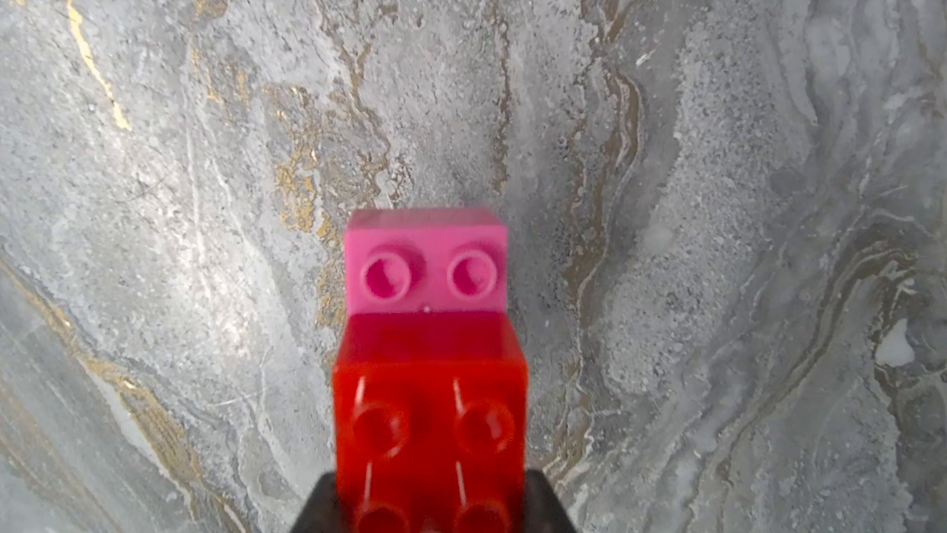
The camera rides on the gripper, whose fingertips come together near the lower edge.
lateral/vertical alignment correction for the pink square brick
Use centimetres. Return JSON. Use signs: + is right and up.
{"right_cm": -0.3, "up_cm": 4.0}
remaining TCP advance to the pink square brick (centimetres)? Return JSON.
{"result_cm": 1.6}
